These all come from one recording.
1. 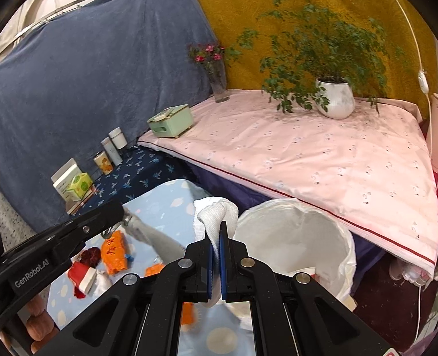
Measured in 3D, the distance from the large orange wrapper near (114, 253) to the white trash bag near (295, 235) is 44 cm.
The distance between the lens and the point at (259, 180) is 40 cm.
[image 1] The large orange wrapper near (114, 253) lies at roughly 35 cm from the camera.
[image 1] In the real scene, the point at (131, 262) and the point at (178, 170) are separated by 63 cm, point to point.
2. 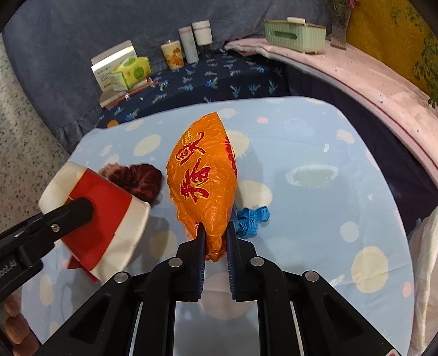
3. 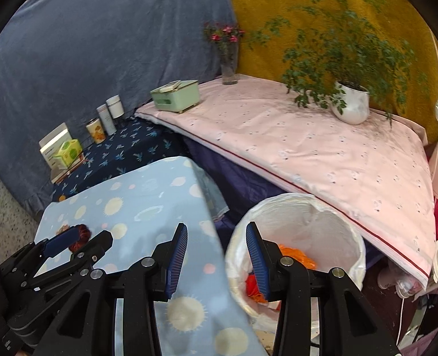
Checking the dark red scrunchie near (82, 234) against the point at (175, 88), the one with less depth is the dark red scrunchie near (82, 234).
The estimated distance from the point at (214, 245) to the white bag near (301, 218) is 19 cm.
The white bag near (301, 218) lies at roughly 34 cm from the camera.
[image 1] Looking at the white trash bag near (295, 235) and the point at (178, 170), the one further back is the point at (178, 170).
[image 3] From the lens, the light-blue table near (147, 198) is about 41 cm away.
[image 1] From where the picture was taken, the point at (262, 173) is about 41 cm away.
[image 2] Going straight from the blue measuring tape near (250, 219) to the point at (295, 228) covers 5 cm.
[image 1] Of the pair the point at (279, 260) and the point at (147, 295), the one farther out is the point at (279, 260).
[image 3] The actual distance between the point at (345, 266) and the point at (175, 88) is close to 77 cm.
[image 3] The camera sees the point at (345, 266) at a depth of 24 cm.
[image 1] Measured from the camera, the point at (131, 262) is 36 cm away.
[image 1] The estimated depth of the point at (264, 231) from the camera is 38 cm.
